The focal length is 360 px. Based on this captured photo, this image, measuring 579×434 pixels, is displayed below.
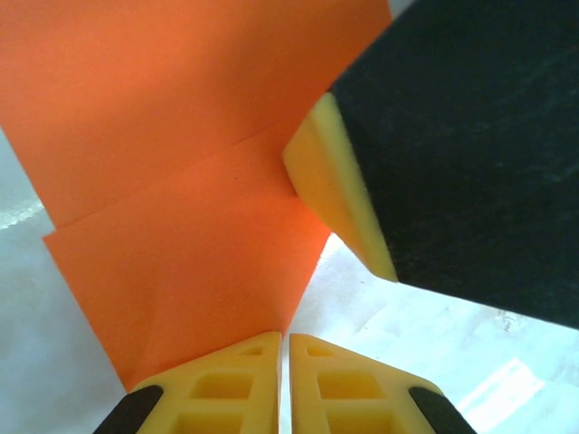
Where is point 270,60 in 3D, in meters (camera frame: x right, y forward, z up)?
(-0.003, 0.087, 0.039)

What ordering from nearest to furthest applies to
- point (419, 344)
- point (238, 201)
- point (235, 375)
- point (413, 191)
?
point (413, 191) < point (235, 375) < point (238, 201) < point (419, 344)

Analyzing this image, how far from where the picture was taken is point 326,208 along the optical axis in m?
0.073

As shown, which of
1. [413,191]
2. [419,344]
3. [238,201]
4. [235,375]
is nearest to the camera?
[413,191]

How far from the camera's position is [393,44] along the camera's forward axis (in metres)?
0.041

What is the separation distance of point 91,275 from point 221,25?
6.6 centimetres

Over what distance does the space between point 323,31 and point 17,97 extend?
71 millimetres

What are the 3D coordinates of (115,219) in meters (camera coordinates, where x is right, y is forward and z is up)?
(-0.039, 0.083, 0.000)

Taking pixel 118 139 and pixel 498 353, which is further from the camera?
pixel 498 353

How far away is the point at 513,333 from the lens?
0.453 feet

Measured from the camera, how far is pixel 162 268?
0.089m

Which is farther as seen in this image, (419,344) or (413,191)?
(419,344)

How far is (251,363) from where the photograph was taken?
73mm

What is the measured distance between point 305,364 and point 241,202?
4.2 cm

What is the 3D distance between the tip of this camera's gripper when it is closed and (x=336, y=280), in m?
0.025

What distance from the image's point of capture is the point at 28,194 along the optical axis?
0.076 metres

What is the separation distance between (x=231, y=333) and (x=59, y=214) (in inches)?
2.06

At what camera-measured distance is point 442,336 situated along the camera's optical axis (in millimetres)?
126

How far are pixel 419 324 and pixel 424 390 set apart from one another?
6.1cm

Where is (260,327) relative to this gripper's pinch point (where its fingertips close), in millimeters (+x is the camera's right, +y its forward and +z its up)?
(-8, 8, 4)

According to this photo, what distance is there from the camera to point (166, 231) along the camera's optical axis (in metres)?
0.088

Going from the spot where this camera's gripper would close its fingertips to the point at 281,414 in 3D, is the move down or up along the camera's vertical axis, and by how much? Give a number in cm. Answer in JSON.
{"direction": "down", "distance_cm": 2.6}

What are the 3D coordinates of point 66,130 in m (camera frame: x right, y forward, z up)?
(-0.047, 0.076, 0.019)

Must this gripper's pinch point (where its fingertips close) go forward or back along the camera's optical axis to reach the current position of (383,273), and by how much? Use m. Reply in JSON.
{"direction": "back", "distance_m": 0.034}

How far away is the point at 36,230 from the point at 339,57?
84mm

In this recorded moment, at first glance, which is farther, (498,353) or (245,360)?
(498,353)

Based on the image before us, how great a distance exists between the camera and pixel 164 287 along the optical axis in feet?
0.296
